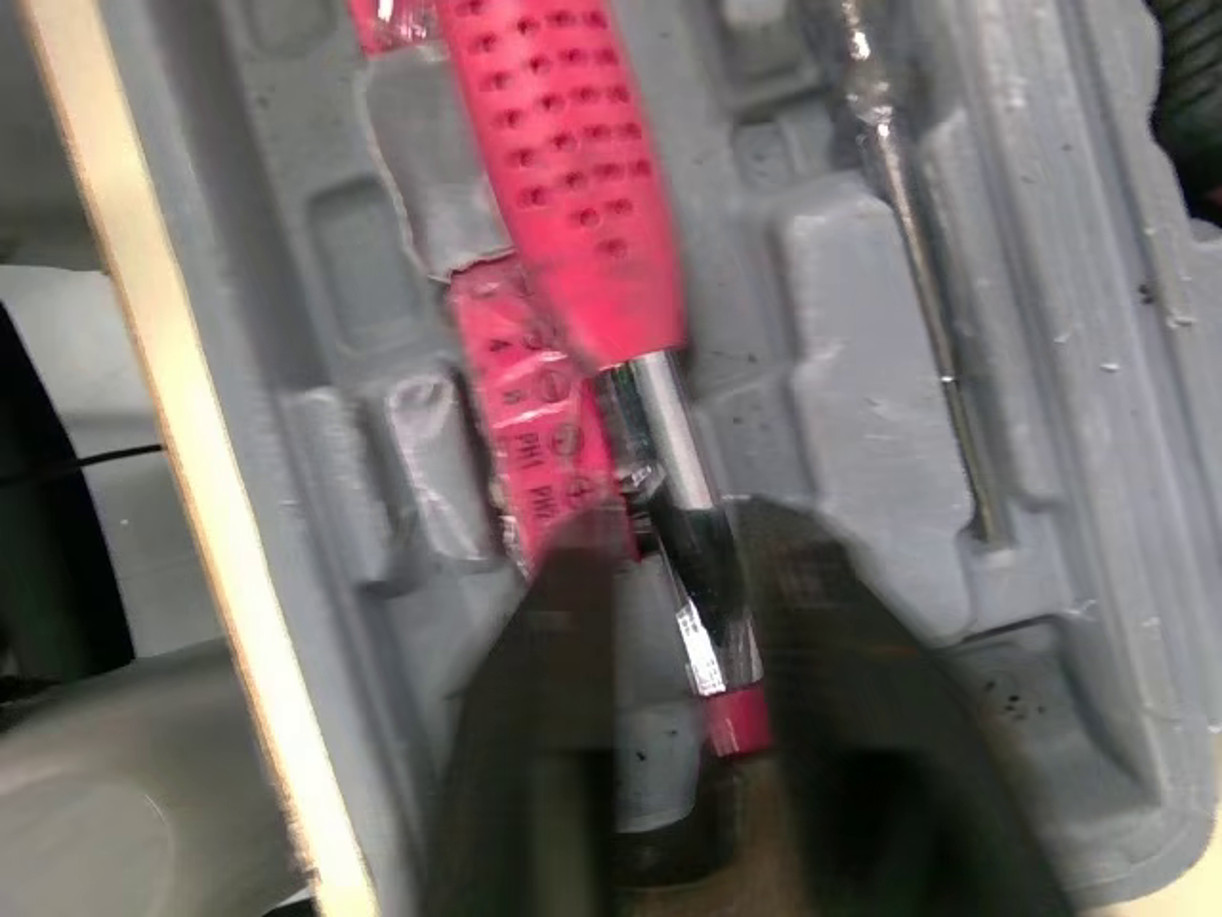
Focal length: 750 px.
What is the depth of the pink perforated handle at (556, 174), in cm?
10.1
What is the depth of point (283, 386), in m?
0.114
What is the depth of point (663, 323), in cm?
10.0
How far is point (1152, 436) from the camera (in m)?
0.100
